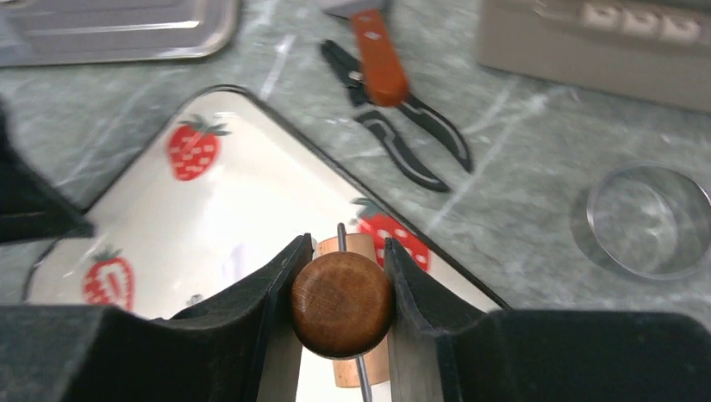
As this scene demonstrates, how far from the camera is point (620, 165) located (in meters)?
0.292

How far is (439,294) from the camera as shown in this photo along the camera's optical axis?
0.088 m

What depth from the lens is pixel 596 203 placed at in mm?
289

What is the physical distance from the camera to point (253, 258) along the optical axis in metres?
0.311

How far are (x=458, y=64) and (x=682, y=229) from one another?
0.218m

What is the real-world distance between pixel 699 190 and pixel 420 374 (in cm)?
33.8

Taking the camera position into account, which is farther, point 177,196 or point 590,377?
point 177,196

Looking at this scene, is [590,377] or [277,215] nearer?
[590,377]

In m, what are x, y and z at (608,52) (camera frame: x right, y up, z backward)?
(0.174, 0.103, -0.251)

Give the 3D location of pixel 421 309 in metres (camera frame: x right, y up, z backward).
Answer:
(0.014, -0.023, -0.078)

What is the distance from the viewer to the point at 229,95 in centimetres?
34.1

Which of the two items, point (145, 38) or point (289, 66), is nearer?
point (289, 66)

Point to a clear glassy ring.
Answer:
[651,219]

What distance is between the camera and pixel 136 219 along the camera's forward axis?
0.333 m

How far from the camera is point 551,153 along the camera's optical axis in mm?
301

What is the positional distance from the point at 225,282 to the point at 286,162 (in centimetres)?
11.3

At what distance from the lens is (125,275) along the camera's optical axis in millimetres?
324

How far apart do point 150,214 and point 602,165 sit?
1.260 feet
